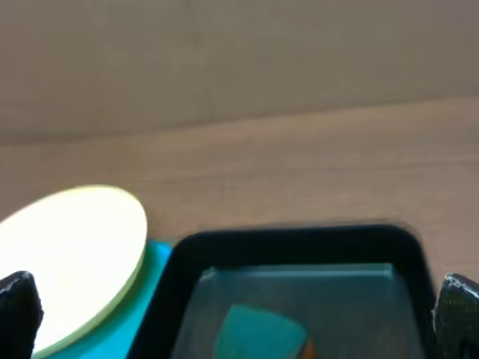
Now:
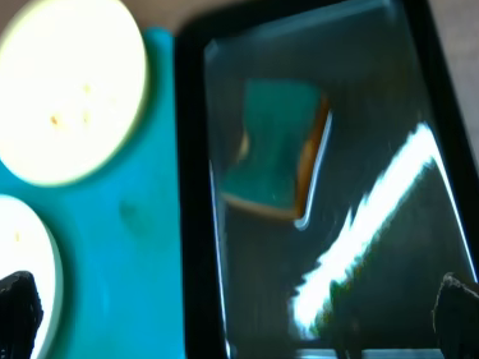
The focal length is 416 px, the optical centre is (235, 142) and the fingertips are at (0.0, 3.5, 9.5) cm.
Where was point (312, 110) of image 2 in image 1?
[294, 349]
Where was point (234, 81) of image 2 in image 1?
[219, 303]
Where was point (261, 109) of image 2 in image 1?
[237, 338]
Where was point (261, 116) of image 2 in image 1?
[234, 349]
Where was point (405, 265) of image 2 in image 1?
out of view
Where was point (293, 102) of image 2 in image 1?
[275, 336]
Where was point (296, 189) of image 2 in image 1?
out of view
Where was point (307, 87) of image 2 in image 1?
[293, 325]
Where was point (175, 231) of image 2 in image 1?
out of view
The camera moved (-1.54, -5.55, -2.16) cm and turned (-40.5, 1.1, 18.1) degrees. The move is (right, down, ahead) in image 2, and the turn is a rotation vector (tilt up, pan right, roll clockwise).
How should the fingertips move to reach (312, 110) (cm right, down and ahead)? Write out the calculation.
Match in image 1: (294, 349)
Lens distortion: small
Without the rotation = (294, 349) rotated by (40.5, -1.1, -18.1) degrees = (294, 17)
Shift in y = 17 − 110 = -93 px
Pixels from centre = 17 − 142 = -125 px
Depth = (focal length × move down − pixels from centre × move ahead) ÷ shift = (416 × (-5.55) − (-125) × (-2.16)) ÷ (-93) = (-2308.8 − 270) ÷ (-93) = -2578.8 ÷ (-93) = 27.7 cm
Right of the camera = (x − centre x) × depth ÷ focal length = (312 − 235) × 27.7 ÷ 416 = 5.1 cm
Down from the camera = (y − centre y) × depth ÷ focal length = (110 − 142) × 27.7 ÷ 416 = -2.1 cm
Offset = (right, down, depth) − fingertips = (5.1, -2.1, 27.7) − (0.0, 3.5, 9.5) = (5.1, -5.6, 18.2) cm
Is that point where the fingertips would close? no
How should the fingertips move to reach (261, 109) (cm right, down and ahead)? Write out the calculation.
Match in image 1: (237, 338)
Lens distortion: small
Without the rotation = (237, 338) rotated by (40.5, -1.1, -18.1) degrees = (240, 25)
Shift in y = 25 − 109 = -84 px
Pixels from centre = 25 − 142 = -117 px
Depth = (focal length × move down − pixels from centre × move ahead) ÷ shift = (416 × (-5.55) − (-117) × (-2.16)) ÷ (-84) = (-2308.8 − 252.72) ÷ (-84) = -2561.52 ÷ (-84) = 30.5 cm
Right of the camera = (x − centre x) × depth ÷ focal length = (261 − 235) × 30.5 ÷ 416 = 1.9 cm
Down from the camera = (y − centre y) × depth ÷ focal length = (109 − 142) × 30.5 ÷ 416 = -2.4 cm
Offset = (right, down, depth) − fingertips = (1.9, -2.4, 30.5) − (0.0, 3.5, 9.5) = (1.9, -5.9, 21.0) cm
Is that point where the fingertips would close? no
